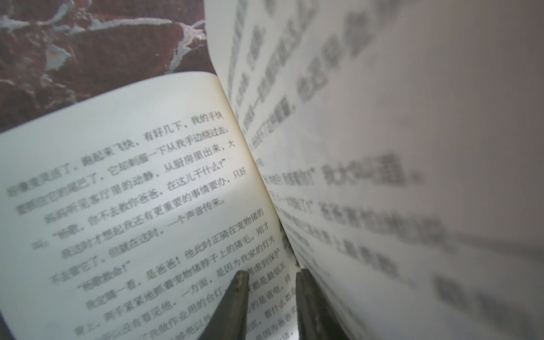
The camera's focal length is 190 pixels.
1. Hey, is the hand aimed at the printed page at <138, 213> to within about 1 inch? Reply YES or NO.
NO
